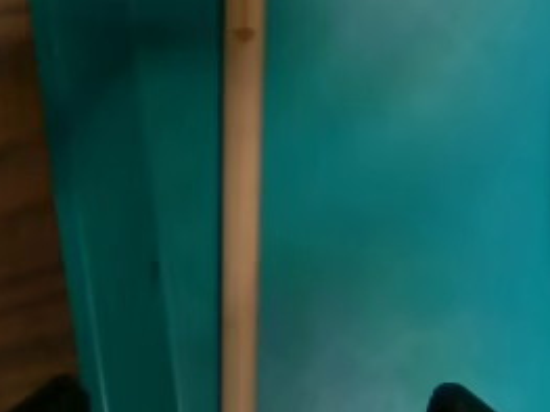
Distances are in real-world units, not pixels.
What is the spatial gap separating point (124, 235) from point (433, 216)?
65mm

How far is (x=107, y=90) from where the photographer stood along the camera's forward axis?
0.130 metres

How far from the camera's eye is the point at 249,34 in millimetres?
131

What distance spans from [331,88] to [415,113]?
1.8cm

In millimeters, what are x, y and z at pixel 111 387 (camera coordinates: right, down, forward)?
(-34, 38, 145)

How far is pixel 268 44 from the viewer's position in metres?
0.133

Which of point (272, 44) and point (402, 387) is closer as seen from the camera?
point (272, 44)

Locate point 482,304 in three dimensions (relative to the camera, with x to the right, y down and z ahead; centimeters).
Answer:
(4.5, 2.1, 15.1)

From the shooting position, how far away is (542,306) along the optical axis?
0.152 metres

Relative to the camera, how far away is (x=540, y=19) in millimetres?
132

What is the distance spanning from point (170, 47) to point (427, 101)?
0.053 metres

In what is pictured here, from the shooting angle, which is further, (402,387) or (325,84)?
(402,387)

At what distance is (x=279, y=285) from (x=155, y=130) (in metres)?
0.042

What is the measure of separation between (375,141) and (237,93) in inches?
1.18

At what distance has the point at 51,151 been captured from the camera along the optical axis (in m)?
0.126

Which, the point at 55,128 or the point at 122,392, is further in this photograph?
the point at 122,392

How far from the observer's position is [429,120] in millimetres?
138

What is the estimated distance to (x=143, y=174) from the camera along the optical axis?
0.140 meters

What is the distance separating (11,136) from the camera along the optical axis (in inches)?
5.50

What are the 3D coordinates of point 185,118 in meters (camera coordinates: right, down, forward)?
(-0.018, -0.018, 0.137)
